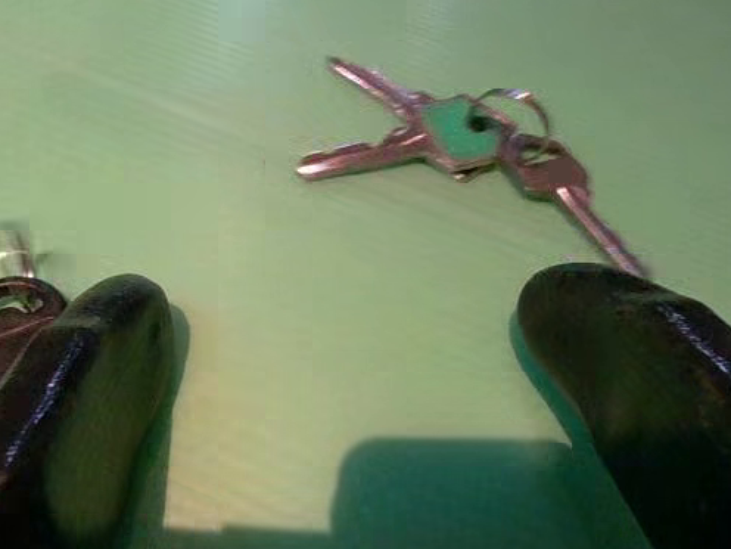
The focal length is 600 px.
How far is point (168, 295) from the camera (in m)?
0.112
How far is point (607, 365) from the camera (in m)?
0.082
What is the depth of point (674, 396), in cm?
6.9
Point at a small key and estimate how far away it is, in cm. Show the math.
Pixel: (556, 179)
Endpoints: (510, 136), (649, 275)
Span in pixels = sqrt((649 - 510)**2 + (275 - 136)**2) = 197 px
Physical span ~ 4.5 cm
Depth = focal length * physical span / span in pixels = 600 * 4.5 / 197 = 13.7 cm
